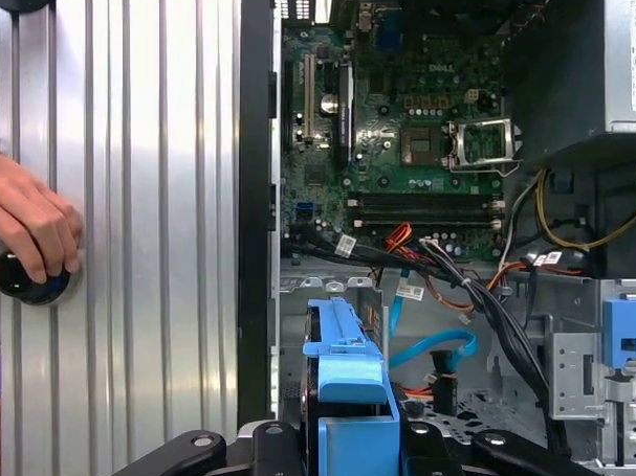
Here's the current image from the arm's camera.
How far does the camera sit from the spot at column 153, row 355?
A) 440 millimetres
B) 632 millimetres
A) 440 millimetres
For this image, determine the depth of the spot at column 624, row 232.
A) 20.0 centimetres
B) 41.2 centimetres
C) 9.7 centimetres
B) 41.2 centimetres
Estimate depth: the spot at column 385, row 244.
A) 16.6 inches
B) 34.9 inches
A) 16.6 inches
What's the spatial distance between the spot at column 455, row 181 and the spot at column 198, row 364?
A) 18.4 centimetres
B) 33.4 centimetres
B) 33.4 centimetres
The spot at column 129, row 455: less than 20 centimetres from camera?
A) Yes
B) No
B) No
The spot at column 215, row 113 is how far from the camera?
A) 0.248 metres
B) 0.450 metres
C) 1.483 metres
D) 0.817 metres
B) 0.450 metres
